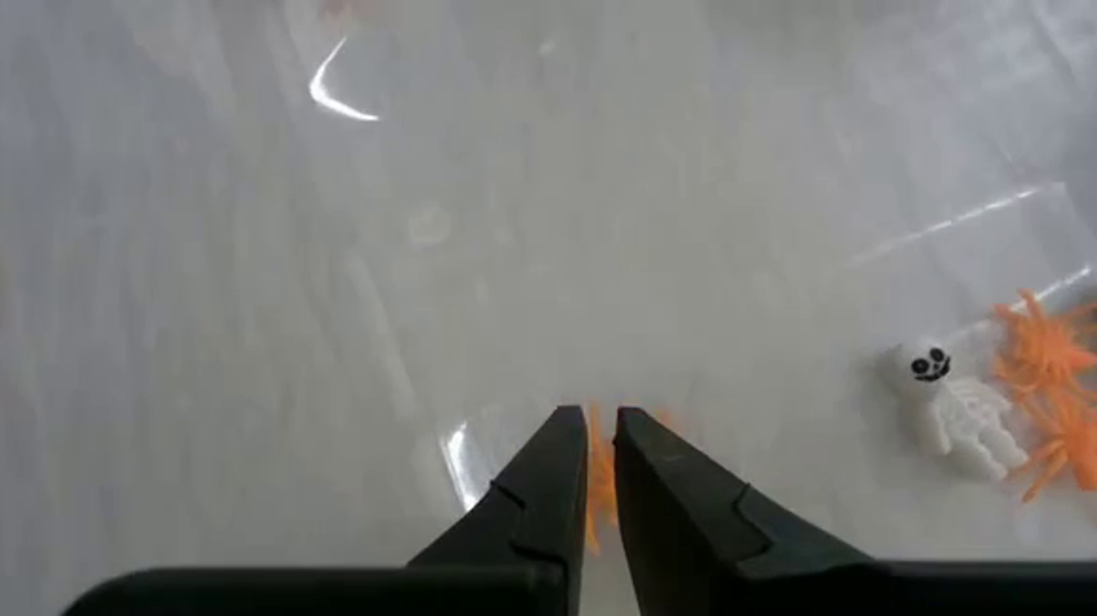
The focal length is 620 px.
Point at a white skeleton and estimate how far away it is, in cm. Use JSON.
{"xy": [955, 406], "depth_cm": 13.4}
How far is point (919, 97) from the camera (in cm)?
16.4
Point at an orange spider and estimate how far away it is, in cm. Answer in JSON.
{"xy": [1080, 442], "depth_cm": 13.7}
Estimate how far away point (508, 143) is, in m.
0.164
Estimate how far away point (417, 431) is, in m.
0.145
